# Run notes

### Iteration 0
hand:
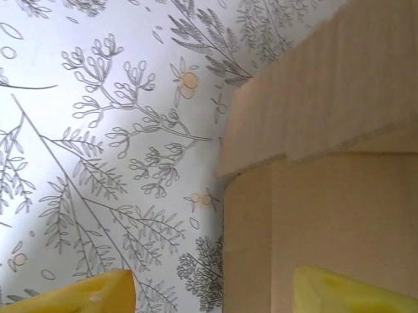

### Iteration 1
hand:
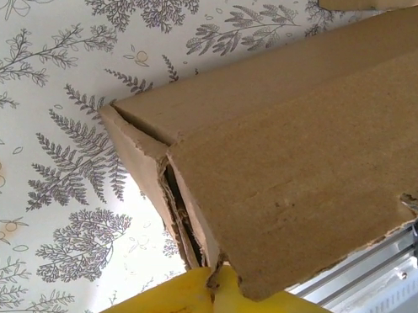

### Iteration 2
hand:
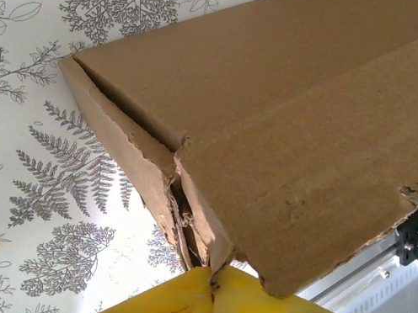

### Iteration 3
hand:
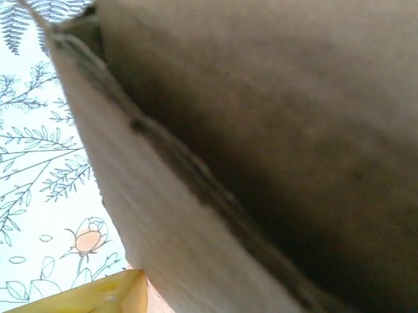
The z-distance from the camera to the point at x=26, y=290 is 6.0 inches.
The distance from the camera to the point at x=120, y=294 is 2.9 inches.
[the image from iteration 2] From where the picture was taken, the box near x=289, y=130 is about 3.8 inches away.
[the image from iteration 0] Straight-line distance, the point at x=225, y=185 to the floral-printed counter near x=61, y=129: 4.3 inches.
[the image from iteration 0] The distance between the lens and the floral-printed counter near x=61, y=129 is 7.0 inches.
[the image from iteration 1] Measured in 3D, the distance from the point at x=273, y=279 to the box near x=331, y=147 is 1.6 inches.
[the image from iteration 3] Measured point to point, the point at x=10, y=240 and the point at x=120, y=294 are 4.7 inches apart.
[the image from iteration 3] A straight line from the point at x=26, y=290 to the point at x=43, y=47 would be 6.0 inches long.
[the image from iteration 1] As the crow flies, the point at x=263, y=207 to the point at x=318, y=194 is 0.6 inches.
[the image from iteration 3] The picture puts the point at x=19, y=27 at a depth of 8.7 inches.
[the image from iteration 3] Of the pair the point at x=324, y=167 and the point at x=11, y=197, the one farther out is the point at x=11, y=197.
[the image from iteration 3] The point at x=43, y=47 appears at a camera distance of 8.6 inches.
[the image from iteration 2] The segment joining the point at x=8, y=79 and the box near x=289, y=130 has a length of 7.6 inches.
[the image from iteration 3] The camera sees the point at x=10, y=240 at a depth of 6.4 inches.
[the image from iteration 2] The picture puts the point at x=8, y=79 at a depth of 8.2 inches.
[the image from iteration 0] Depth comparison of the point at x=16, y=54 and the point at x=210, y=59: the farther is the point at x=210, y=59.
